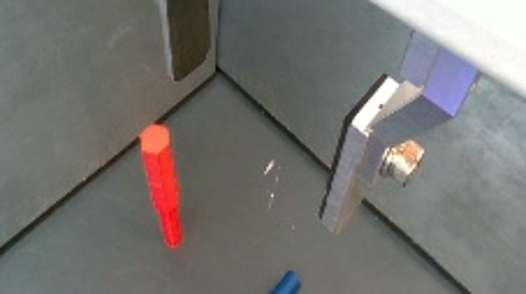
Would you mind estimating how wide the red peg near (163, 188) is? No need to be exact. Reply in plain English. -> I'd put it at 2 cm.
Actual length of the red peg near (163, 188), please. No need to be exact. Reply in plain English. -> Probably 10 cm.
